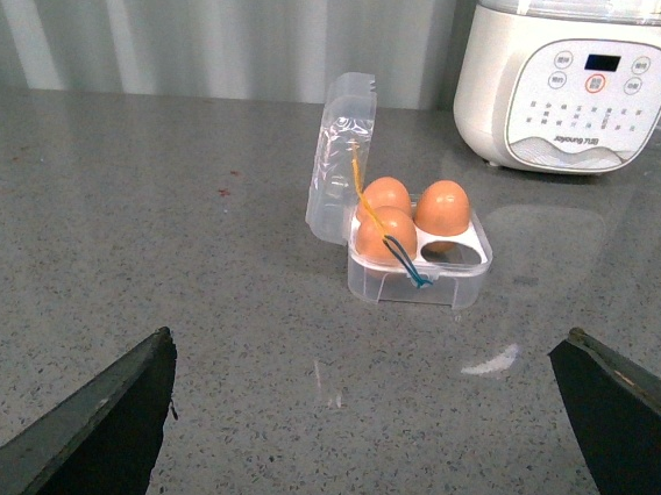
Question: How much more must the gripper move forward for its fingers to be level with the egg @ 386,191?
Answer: Projected onto the approach axis, the distance from the fingertips to the egg @ 386,191 comes to 24.4 centimeters.

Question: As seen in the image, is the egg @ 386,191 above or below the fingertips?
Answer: The egg @ 386,191 appears above the fingertips in the image.

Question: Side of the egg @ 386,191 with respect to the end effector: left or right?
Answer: Measured against the claw, the egg @ 386,191 lies right.

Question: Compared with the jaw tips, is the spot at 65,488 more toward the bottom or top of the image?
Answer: The spot at 65,488 is nearer the bottom of the image than the jaw tips.

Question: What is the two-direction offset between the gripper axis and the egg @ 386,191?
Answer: The in-plane displacement from the gripper axis to the egg @ 386,191 amounts to 3.9 centimeters right and 6.8 centimeters down.

